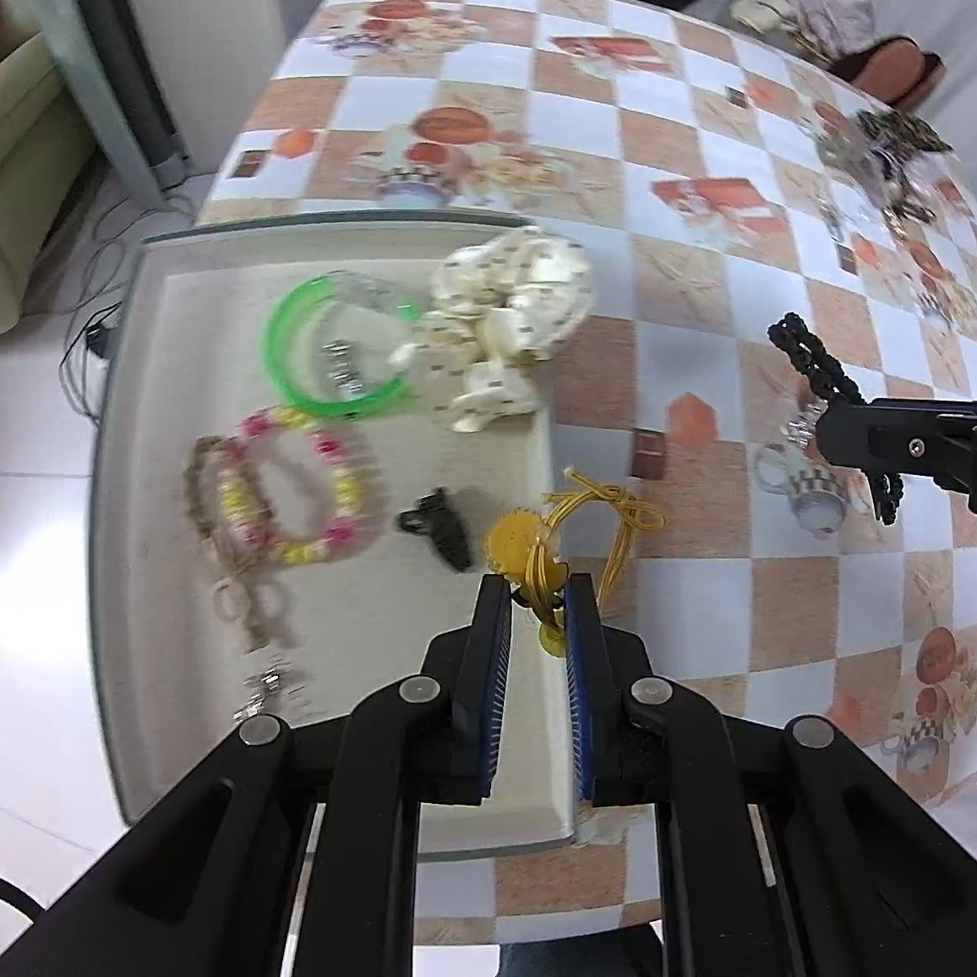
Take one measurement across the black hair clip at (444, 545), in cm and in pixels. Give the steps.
Physical size ≈ 3.5 cm
Endpoints: (416, 502), (461, 571)
Size in pixels = √((461 - 416)² + (571 - 502)²) = 82 px
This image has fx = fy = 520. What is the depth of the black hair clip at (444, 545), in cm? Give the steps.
Depth = focal length × physical size / size in pixels = 520 × 3.5 / 82 = 22.2 cm
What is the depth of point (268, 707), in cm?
19.1
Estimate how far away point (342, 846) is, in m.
0.045
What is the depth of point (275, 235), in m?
0.224
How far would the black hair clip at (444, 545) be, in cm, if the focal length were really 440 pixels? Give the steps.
Depth = focal length × physical size / size in pixels = 440 × 3.5 / 82 = 18.8 cm
